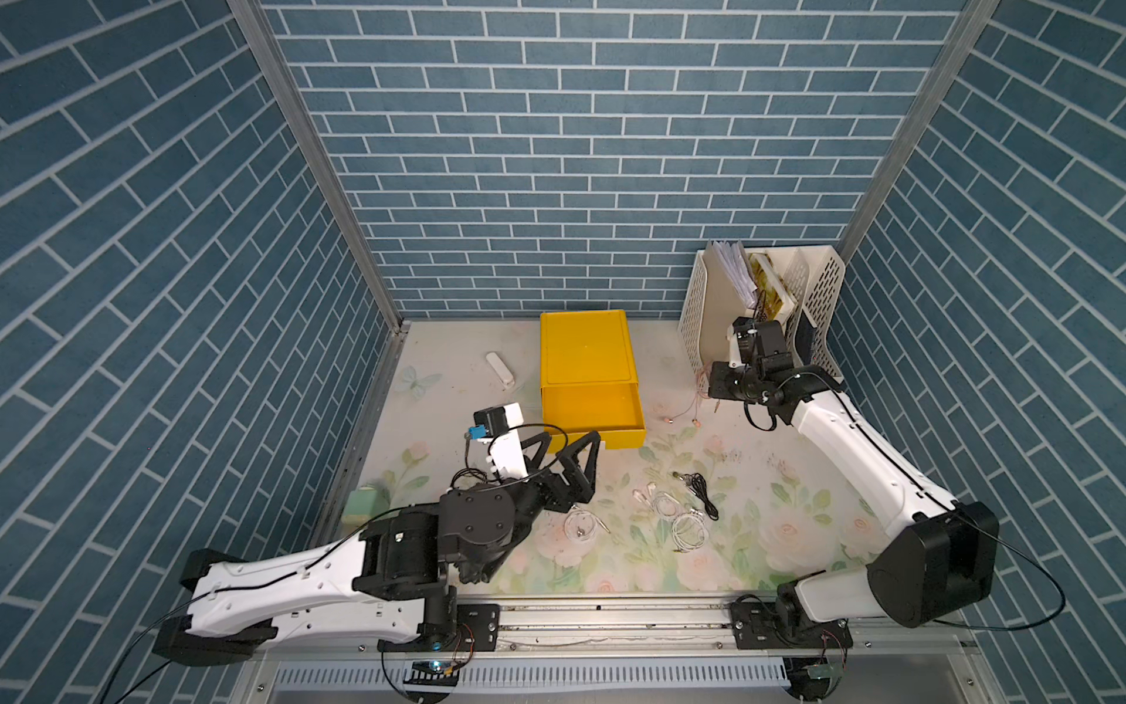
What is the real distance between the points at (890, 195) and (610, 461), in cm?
84.4
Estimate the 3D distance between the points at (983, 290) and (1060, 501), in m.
0.334
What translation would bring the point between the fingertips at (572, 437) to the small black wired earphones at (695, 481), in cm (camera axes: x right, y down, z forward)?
25.4, 15.5, 33.3
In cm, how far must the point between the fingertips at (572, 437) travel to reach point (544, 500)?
10.4
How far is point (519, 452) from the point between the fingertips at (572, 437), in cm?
11.0
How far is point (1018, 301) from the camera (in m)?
0.658
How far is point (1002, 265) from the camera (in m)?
0.688
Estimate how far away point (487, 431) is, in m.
0.484
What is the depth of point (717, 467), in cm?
95.6
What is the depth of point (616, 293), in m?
1.198
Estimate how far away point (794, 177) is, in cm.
95.4
